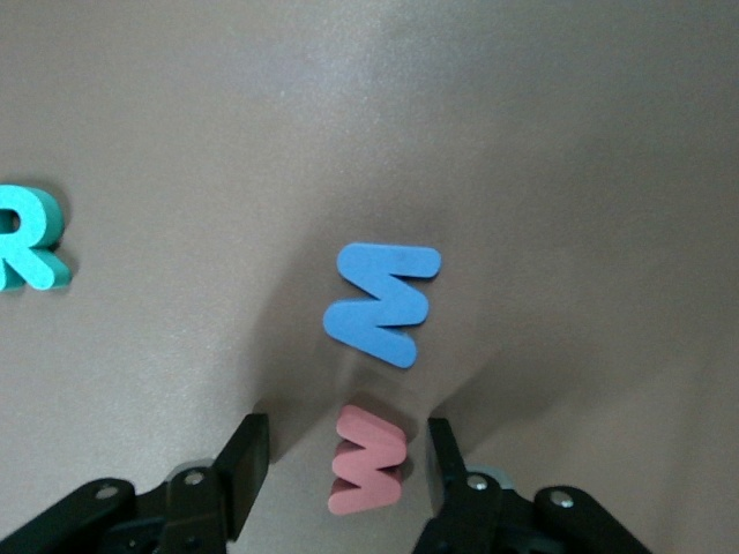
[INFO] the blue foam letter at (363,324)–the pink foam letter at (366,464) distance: 46 mm
